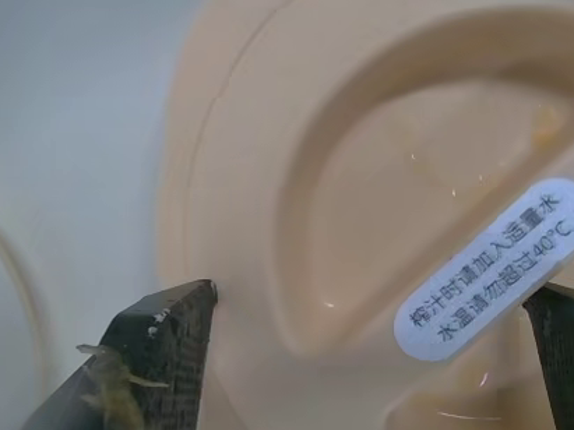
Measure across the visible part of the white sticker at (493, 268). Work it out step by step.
True size ~ 1.2 cm
Edges: (470, 243), (520, 298)
Size in the image = sqrt((520 - 470)**2 + (298 - 243)**2) = 74 px
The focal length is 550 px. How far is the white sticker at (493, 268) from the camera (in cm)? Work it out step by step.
Depth = focal length * true size / size in the image = 550 * 1.2 / 74 = 8.9 cm
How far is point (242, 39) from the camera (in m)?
0.093
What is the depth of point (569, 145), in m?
0.085
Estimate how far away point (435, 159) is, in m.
0.100
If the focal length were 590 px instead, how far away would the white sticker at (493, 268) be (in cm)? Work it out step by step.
Depth = focal length * true size / size in the image = 590 * 1.2 / 74 = 9.6 cm
